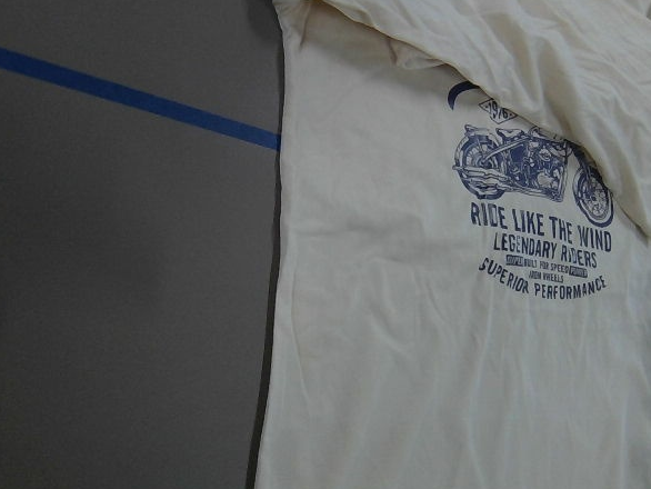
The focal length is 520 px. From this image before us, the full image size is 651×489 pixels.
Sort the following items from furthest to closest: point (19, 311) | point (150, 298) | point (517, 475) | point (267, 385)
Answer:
point (517, 475)
point (267, 385)
point (150, 298)
point (19, 311)

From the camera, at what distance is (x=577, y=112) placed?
16.22 inches

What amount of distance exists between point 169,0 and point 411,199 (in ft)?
0.609

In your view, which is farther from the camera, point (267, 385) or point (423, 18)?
point (423, 18)

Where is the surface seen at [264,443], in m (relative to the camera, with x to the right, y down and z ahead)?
(-0.032, 0.105, 0.272)

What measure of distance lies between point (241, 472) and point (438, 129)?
25.2 centimetres

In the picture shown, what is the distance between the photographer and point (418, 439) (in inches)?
12.27

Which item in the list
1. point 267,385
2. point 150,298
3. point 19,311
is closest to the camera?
point 19,311

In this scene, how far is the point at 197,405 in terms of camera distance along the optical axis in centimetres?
26.1

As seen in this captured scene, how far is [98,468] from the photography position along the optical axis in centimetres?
23.7

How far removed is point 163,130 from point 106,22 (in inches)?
2.47

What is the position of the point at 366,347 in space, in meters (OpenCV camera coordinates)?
(0.024, 0.061, 0.307)

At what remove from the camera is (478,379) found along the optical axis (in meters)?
0.339

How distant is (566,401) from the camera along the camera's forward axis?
373 millimetres

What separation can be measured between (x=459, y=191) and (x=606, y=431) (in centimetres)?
21.6

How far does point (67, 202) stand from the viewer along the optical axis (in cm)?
24.8

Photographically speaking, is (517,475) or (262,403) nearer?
(262,403)

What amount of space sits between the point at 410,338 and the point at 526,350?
9.8 centimetres

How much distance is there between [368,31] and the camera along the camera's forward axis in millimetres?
351

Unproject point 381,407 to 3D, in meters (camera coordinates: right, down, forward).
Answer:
(0.033, 0.096, 0.305)

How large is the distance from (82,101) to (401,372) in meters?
0.232

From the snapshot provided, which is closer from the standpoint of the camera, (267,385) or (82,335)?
(82,335)

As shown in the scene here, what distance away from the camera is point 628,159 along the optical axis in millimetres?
441
